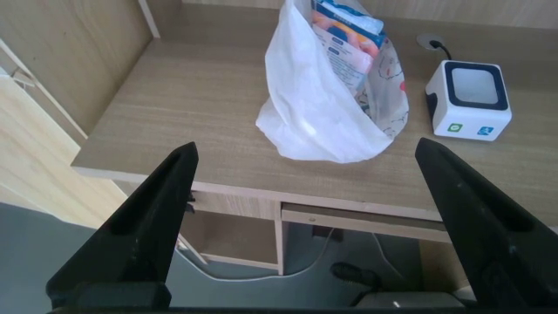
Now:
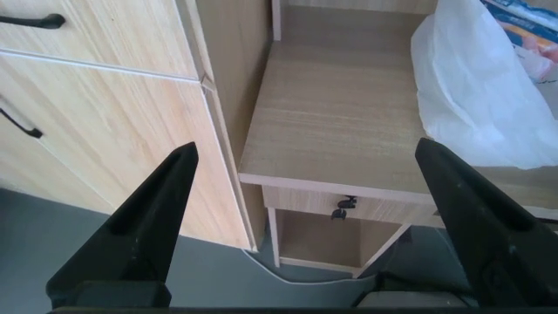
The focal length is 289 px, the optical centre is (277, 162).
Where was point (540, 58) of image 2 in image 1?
[362, 54]
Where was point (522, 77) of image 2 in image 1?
[325, 71]
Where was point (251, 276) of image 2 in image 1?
[179, 273]
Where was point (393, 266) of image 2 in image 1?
[321, 264]
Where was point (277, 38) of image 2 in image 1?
[156, 35]
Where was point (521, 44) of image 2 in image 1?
[347, 39]
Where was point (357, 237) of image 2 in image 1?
hidden
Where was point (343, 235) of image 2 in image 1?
[268, 233]
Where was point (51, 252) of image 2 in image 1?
out of view
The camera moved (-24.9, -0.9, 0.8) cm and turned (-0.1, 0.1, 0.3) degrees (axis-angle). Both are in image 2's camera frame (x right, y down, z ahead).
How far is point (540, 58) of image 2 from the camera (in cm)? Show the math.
In image 1: (362, 54)
Lens distortion: small
With the camera's turn undone = (362, 54) rotated by (0.1, -0.1, -0.3) degrees = (361, 53)
Disparity in x = 361 - 540 = -179 px
Pixels from centre = 361 - 277 = 84 px
Depth = (focal length * move right - pixels from centre * move ahead) / disparity = (289 * (-24.9) - 84 * 0.8) / (-179) = (-7196.1 - 67.2) / (-179) = -7263.3 / (-179) = 40.6 cm
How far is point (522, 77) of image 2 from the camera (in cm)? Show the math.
In image 1: (325, 71)
Lens distortion: small
With the camera's turn undone = (325, 71) rotated by (0.1, -0.1, -0.3) degrees = (324, 70)
Disparity in x = 324 - 522 = -198 px
Pixels from centre = 324 - 277 = 47 px
Depth = (focal length * move right - pixels from centre * move ahead) / disparity = (289 * (-24.9) - 47 * 0.8) / (-198) = (-7196.1 - 37.6) / (-198) = -7233.7 / (-198) = 36.5 cm
